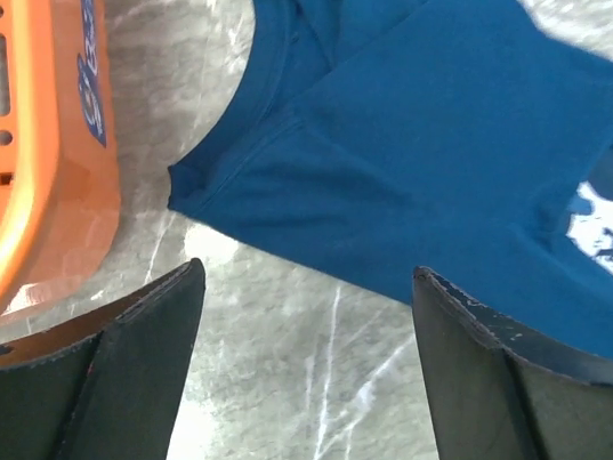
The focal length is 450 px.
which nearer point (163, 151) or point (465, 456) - Point (465, 456)
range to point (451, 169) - 12.2 inches
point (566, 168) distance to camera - 12.8 inches
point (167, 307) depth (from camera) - 4.6 inches
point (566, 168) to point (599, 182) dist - 1.4 inches
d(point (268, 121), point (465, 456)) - 9.8 inches
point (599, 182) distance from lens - 13.2 inches
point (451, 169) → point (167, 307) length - 9.7 inches
